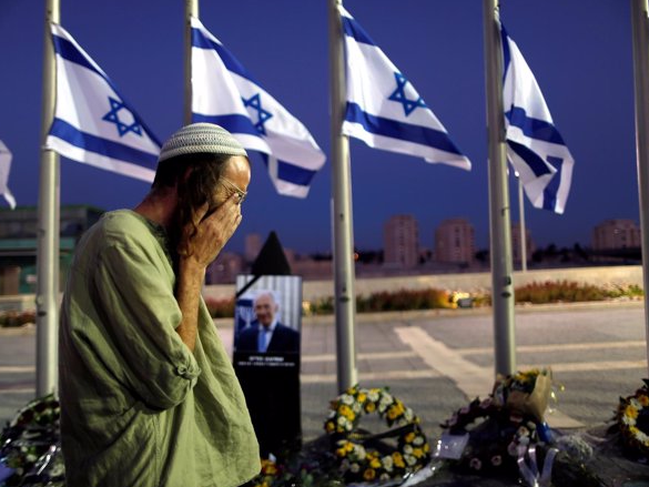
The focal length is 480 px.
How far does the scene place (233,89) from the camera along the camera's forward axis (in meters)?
4.82

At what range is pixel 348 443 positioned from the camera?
3.75 meters

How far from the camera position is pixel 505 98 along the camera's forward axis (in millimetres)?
4703

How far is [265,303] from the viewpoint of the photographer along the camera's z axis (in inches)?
163

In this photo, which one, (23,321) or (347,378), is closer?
(347,378)

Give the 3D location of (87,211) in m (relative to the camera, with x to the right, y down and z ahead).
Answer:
(-7.67, -1.04, 15.31)

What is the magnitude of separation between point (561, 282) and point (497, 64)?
14217mm

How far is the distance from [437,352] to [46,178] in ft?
22.5

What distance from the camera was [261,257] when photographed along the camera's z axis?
167 inches

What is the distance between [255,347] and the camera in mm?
4145

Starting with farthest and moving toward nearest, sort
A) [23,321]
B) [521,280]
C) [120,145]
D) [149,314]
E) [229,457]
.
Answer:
[521,280] > [23,321] > [120,145] > [229,457] > [149,314]

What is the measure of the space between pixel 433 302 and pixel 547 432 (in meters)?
12.5

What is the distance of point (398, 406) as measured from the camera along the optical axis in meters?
4.03

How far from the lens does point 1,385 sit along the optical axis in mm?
6689

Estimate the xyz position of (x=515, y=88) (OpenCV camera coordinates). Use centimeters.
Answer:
(185, -151, 471)

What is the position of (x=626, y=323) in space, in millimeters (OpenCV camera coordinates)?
(3468, 919, 5614)

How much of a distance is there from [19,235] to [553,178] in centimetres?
2473

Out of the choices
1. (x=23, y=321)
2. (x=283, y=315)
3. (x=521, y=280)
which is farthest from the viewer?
(x=521, y=280)

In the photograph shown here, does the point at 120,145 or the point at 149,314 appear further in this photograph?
the point at 120,145

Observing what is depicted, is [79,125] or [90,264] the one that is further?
[79,125]

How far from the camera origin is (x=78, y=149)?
4.56 m

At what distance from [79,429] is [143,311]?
15.1 inches

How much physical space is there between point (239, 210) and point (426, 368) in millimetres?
6647
